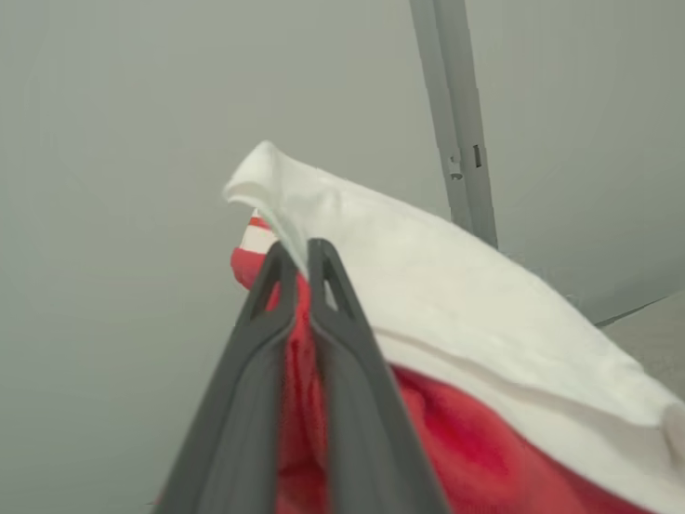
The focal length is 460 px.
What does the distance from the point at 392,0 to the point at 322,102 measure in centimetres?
14.2

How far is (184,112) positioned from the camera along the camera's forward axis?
478 mm

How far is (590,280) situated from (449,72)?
45.0 cm

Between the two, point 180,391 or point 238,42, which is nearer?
point 238,42

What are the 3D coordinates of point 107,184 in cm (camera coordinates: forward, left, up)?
(47.5, 26.2, 8.1)

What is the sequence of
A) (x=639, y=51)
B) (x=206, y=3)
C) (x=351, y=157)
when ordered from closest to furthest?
(x=206, y=3)
(x=351, y=157)
(x=639, y=51)

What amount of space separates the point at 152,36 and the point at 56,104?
0.404 ft

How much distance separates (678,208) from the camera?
822mm

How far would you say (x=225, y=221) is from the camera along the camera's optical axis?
21.35 inches

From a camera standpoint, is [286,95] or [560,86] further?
[560,86]

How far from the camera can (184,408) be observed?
0.623m

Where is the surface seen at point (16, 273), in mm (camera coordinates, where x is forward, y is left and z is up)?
(474, 371, -21)

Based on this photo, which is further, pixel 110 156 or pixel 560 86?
pixel 560 86

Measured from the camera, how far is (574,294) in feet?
2.631

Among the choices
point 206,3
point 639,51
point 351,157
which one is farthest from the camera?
point 639,51

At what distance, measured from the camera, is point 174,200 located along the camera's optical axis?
20.06 inches

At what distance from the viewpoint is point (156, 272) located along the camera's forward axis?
21.05 inches

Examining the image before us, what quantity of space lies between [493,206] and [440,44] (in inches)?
9.63

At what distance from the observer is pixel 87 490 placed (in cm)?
62.2

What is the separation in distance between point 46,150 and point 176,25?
0.626 feet

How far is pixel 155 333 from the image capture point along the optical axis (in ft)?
1.856

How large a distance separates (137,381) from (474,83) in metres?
0.591

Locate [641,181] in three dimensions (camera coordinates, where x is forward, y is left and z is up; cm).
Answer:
(76.5, -47.6, 12.1)
